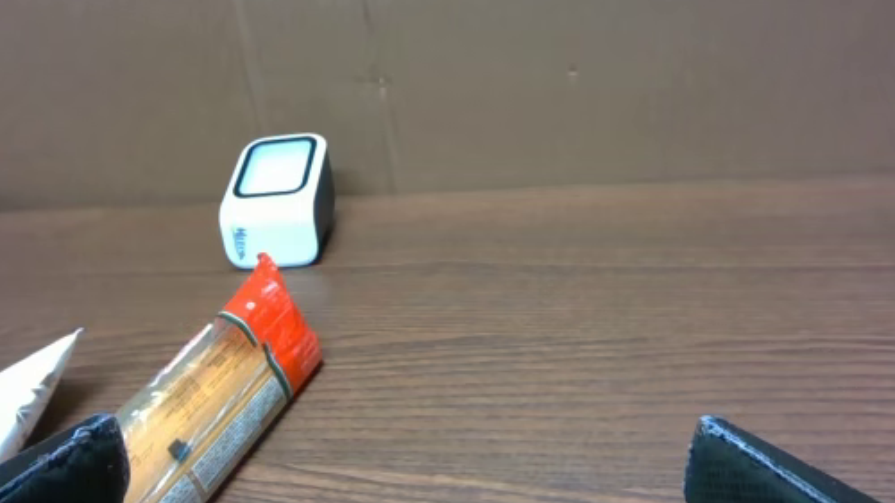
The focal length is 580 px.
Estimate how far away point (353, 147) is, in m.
0.66
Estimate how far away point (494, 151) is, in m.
0.62
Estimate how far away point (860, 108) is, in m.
0.53
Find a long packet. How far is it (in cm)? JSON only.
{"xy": [196, 417], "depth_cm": 29.7}
